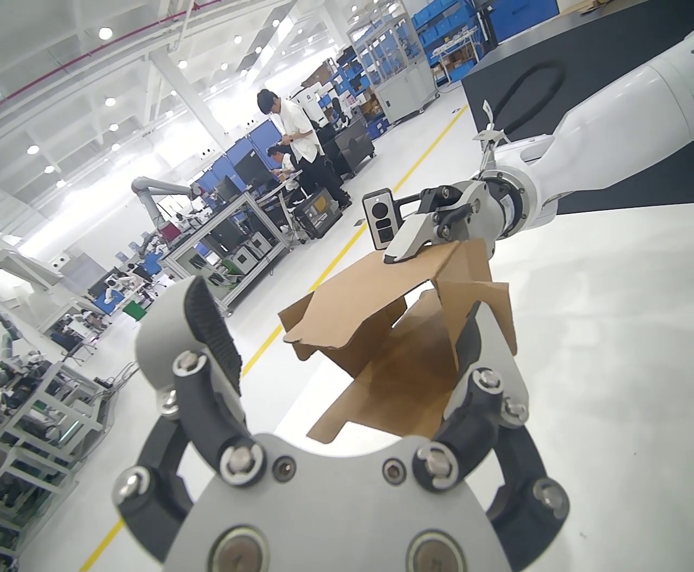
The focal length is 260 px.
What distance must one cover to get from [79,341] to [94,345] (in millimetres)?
316

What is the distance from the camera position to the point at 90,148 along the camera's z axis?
19.071 feet

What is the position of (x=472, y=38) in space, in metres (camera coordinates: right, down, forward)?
(2.751, -5.141, 4.906)

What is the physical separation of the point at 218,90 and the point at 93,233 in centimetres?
468.3

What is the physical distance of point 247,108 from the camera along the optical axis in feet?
21.917

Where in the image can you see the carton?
[374,324]

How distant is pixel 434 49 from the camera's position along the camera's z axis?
531.7 cm

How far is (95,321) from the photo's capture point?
6020 mm

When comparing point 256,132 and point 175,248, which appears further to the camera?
point 256,132

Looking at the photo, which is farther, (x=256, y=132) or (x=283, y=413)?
(x=256, y=132)

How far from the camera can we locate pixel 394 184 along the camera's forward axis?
304.8cm

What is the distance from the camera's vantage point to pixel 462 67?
5349mm

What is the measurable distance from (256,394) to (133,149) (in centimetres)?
751.2

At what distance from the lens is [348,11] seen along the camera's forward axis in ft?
20.389

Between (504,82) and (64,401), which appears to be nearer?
(504,82)

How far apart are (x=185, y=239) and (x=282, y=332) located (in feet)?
5.312

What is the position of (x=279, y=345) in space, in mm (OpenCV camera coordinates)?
(-450, 437, 1978)

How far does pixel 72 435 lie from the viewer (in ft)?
8.415
